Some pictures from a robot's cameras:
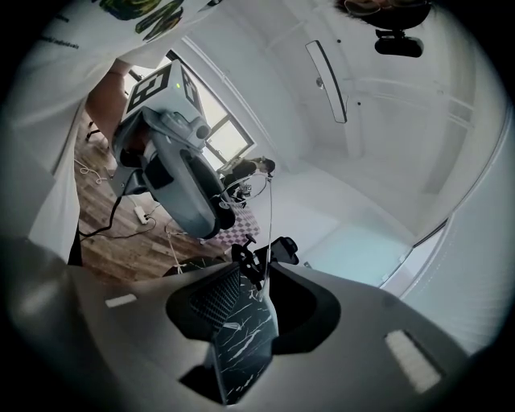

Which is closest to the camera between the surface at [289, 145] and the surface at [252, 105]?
the surface at [252, 105]
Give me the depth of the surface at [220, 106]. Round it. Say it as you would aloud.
eight feet
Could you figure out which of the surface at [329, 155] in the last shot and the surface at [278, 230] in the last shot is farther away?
the surface at [329, 155] in the last shot
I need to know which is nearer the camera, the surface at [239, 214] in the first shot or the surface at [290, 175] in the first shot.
the surface at [239, 214] in the first shot
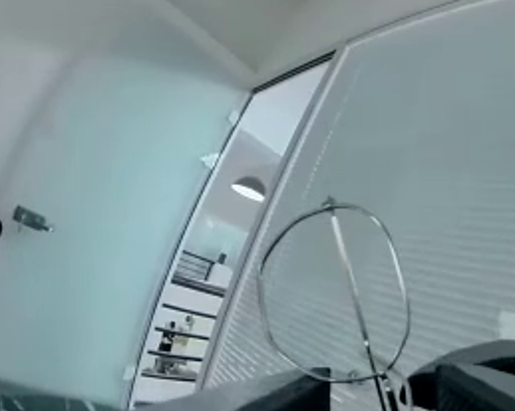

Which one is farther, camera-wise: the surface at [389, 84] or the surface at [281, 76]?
the surface at [281, 76]
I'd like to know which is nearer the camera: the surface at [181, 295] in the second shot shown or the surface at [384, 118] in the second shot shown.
the surface at [384, 118] in the second shot shown
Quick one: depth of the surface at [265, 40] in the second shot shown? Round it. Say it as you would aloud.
seven feet
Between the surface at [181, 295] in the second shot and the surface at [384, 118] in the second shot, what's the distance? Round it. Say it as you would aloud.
seven feet
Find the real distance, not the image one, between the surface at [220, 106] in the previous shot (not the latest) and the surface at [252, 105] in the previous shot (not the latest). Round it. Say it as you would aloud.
three feet
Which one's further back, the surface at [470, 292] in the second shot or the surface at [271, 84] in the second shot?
the surface at [271, 84] in the second shot
